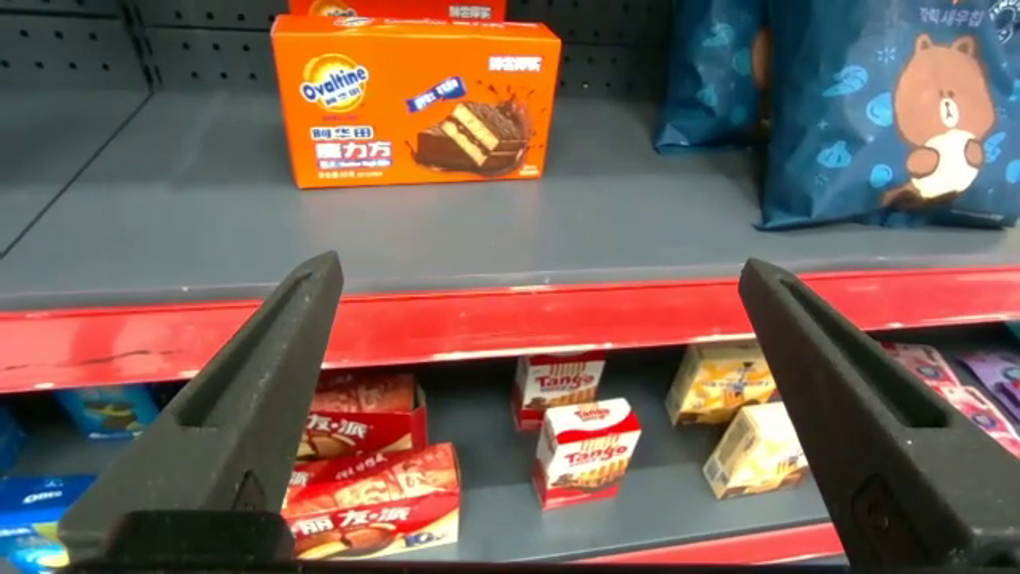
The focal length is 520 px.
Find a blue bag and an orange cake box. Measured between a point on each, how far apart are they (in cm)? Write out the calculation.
Blue bag: pixel (894, 149), depth ≈ 32.3 cm
Orange cake box: pixel (416, 96), depth ≈ 32.4 cm
Difference in the image plane ≈ 30.4 cm
Depth difference = 32.4 - 32.3 = 0.1 cm
Total distance = √(difference in the image plane² + depth difference²) = √(30.4² + 0.1²) = 30.4 cm
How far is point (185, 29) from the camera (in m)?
0.425
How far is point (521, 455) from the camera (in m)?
0.643
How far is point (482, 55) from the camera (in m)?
0.318
